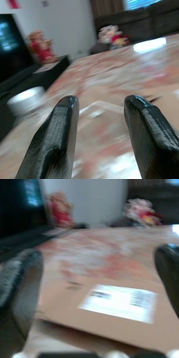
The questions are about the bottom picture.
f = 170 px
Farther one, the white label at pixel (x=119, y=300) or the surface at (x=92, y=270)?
the surface at (x=92, y=270)
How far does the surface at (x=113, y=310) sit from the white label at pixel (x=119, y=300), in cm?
about 3.3 centimeters
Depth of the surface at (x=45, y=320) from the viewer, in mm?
about 274 millimeters
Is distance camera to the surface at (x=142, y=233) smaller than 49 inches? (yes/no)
yes
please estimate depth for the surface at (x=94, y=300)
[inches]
about 12.1 inches
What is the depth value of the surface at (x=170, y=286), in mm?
about 85 millimeters
